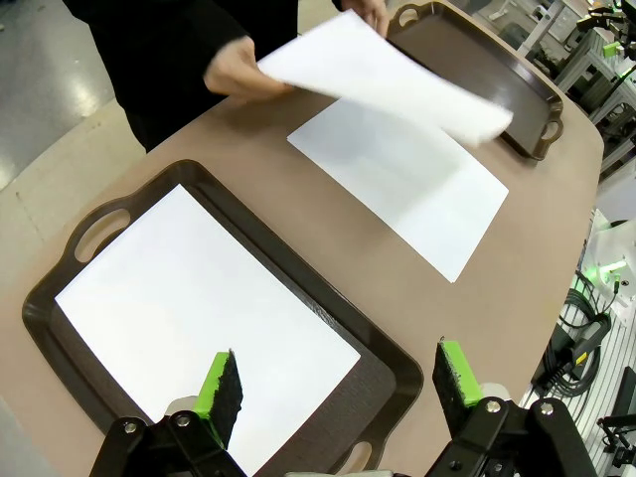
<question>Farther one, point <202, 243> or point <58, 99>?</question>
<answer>point <58, 99></answer>
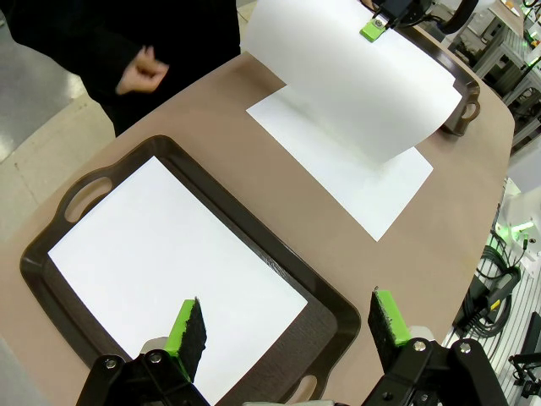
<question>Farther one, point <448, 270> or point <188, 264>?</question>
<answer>point <448, 270></answer>
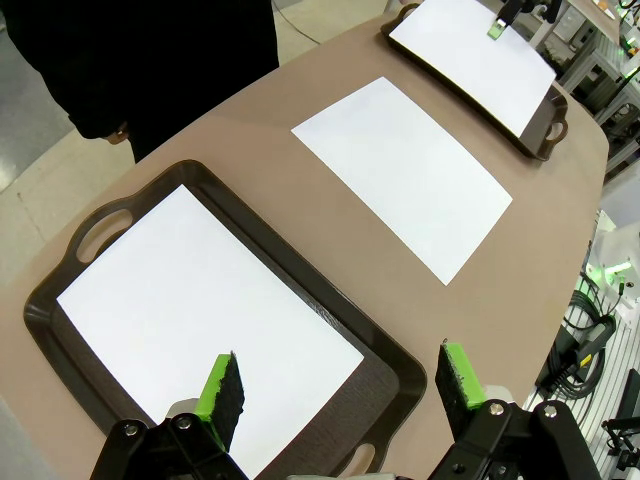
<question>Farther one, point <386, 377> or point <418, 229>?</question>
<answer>point <418, 229></answer>
